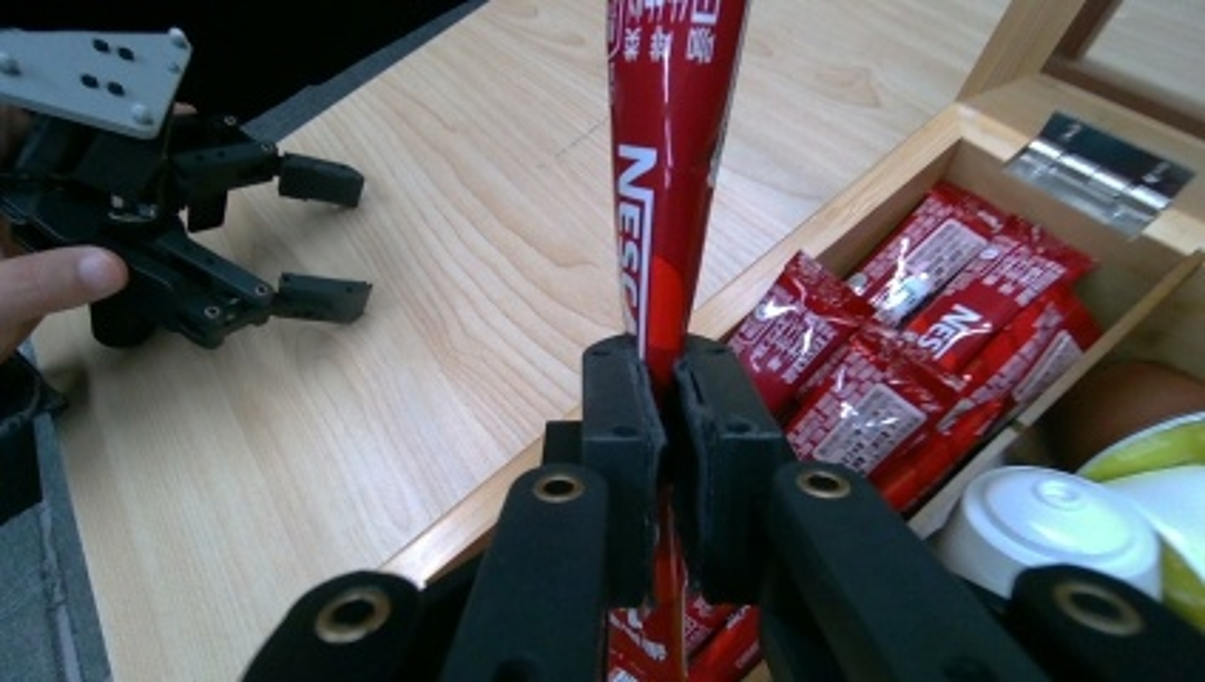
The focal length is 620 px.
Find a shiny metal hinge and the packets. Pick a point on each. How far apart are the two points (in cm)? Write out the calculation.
Shiny metal hinge: at (1101, 157), depth ≈ 17.4 cm
Packets: at (910, 356), depth ≈ 15.3 cm
Difference across the image ≈ 8.6 cm
Depth difference = 17.4 - 15.3 = 2.1 cm
Total distance = sqrt(difference across the image^2 + depth difference^2) = sqrt(8.6^2 + 2.1^2) = 8.9 cm
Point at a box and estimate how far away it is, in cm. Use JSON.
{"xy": [910, 157], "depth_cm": 19.1}
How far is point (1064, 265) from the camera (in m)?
0.178
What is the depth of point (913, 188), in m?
0.194
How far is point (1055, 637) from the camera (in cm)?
5.2
